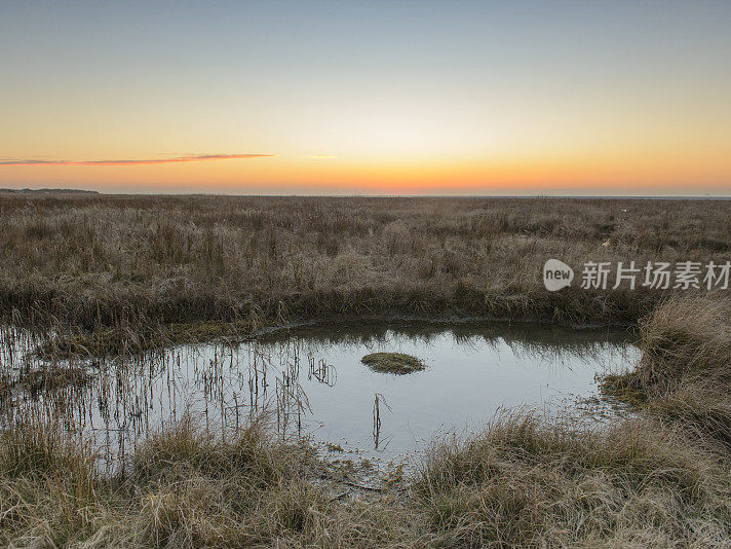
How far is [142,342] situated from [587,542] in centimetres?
611

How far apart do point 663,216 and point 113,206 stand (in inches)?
1084

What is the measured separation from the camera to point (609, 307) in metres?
8.97

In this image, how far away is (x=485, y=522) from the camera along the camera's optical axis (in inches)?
126

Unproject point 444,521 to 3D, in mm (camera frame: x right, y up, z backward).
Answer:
(541, -1704, -3278)

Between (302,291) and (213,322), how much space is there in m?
1.74

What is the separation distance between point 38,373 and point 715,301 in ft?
30.4

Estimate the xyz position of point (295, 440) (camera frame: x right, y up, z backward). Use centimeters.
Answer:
(-67, -158, -451)

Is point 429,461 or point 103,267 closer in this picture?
point 429,461

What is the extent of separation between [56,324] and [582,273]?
9488 millimetres

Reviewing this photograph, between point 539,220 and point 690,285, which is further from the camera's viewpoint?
point 539,220

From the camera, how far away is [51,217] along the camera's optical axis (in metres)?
16.5

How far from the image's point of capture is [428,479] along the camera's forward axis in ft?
11.8

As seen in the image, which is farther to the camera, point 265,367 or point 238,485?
point 265,367

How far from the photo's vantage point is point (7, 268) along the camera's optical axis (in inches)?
350

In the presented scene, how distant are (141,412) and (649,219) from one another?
2330 cm

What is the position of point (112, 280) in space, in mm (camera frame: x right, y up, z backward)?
(-4808, -108, -8955)

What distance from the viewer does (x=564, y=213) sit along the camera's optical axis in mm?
25855

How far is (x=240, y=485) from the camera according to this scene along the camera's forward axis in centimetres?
356

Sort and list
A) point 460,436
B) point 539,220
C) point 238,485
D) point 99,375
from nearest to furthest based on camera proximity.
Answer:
point 238,485
point 460,436
point 99,375
point 539,220

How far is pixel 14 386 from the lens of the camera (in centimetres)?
530

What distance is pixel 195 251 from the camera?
36.3ft

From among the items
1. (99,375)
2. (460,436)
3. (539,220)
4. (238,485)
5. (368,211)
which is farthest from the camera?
(368,211)
